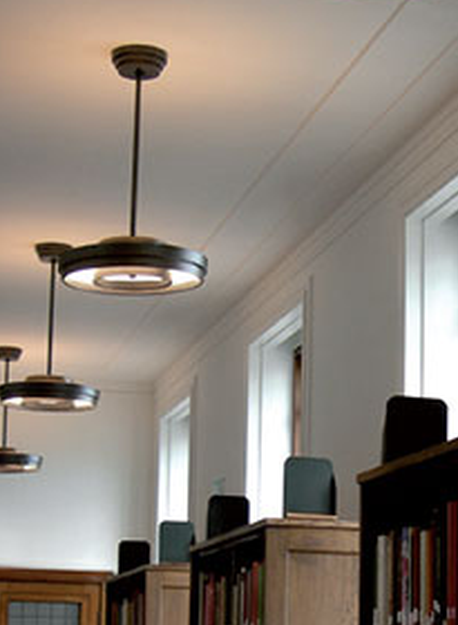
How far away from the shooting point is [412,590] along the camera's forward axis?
4.79 meters

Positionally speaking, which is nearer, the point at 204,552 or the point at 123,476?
the point at 204,552

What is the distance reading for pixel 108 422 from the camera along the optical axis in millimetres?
13553

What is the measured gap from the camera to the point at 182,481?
13.1 m

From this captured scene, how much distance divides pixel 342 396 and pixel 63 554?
5910 mm

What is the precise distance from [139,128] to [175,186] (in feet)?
3.25

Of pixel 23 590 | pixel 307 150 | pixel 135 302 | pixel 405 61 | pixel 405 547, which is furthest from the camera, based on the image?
pixel 23 590

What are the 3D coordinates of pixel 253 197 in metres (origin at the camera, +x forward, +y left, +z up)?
(8.21, -0.13, 0.58)

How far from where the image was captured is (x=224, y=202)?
8.32 metres

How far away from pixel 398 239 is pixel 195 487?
472cm

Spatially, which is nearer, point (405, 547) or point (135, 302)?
point (405, 547)

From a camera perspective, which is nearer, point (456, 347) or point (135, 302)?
point (456, 347)

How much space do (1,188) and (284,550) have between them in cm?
280

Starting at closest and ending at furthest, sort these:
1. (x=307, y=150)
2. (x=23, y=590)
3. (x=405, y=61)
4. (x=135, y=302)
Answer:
(x=405, y=61), (x=307, y=150), (x=135, y=302), (x=23, y=590)

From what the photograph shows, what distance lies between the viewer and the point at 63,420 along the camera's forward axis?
44.2ft

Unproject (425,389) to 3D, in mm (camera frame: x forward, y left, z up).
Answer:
(6875, -845, -330)

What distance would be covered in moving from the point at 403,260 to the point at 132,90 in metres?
1.39

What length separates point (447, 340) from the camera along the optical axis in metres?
6.91

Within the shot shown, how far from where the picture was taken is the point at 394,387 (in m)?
7.08

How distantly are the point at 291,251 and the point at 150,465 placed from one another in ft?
15.9

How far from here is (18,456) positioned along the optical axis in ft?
37.4

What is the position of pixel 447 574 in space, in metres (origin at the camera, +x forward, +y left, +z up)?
(4.49, -0.62, -0.74)

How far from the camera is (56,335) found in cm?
1170
